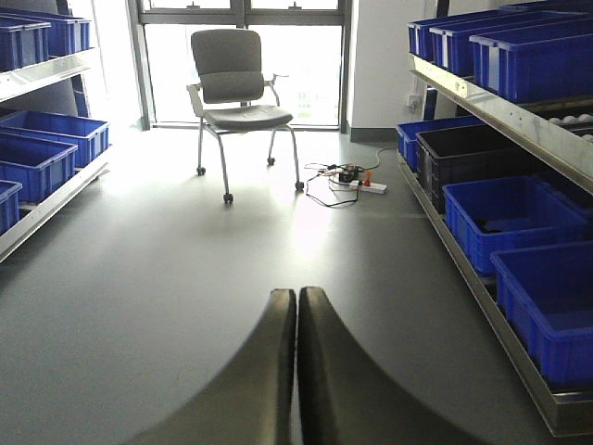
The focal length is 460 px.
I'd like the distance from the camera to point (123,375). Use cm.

140

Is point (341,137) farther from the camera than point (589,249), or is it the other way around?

point (341,137)

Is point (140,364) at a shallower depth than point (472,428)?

Nope.

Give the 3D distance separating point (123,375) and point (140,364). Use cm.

6

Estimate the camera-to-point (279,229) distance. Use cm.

225

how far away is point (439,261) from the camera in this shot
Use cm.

194

